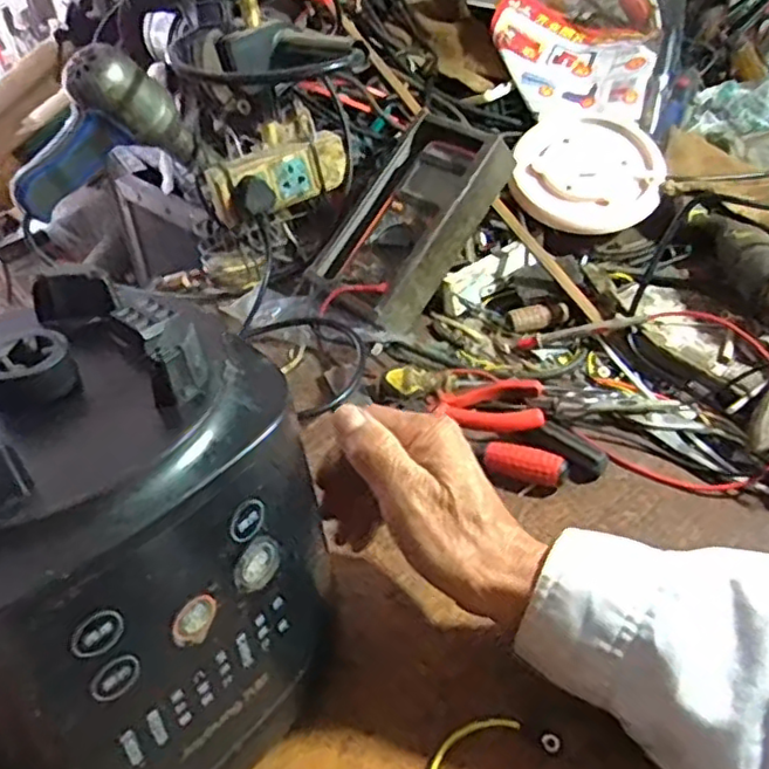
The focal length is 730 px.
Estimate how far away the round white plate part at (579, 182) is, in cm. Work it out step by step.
Endpoints: (511, 174), (667, 174)
Physical size ≈ 16.1 cm
Size in pixels = 667 − 511 = 156 px
Depth = focal length × physical size / size in pixels = 730 × 16.1 / 156 = 75.3 cm
